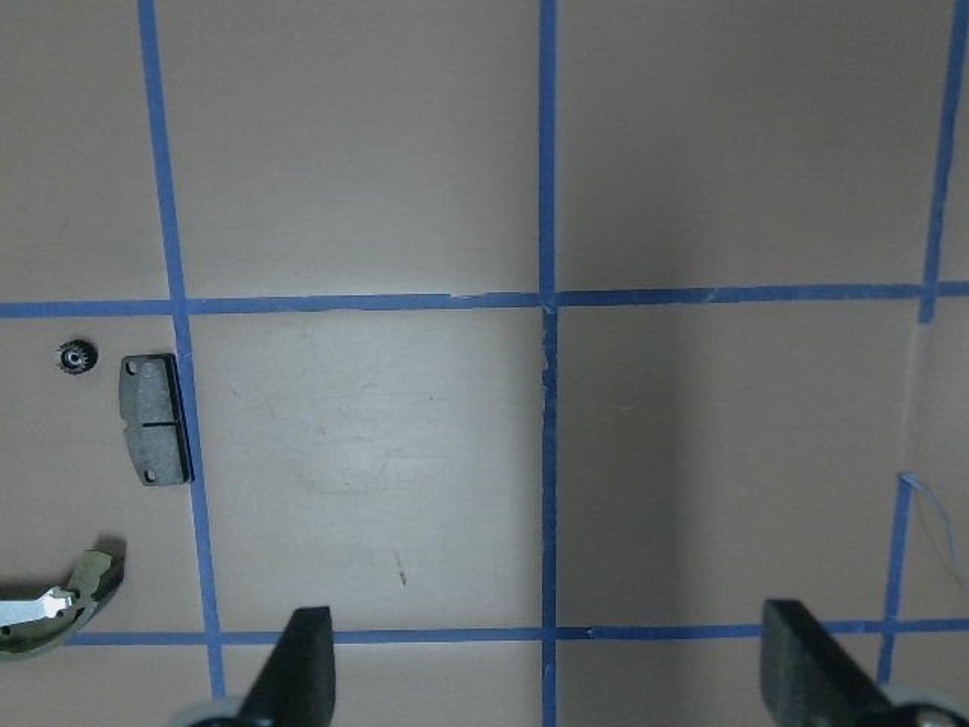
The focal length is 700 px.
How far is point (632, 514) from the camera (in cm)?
48.4
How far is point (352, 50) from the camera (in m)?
0.425
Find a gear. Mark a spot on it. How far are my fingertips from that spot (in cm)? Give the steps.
Where the fingertips would meet: pixel (543, 618), depth ≈ 16.0 cm
Gear: pixel (74, 356), depth ≈ 46.3 cm
Ahead = object depth - fingertip depth = 46.3 - 16.0 = 30.3 cm
Right of the fingertips ≈ -28.5 cm
Down from the fingertips ≈ -6.4 cm
Total distance = √(ahead² + right² + down²) = √(30.3² + (-28.5)² + (-6.4)²) = 42.1 cm
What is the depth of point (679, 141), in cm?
43.4
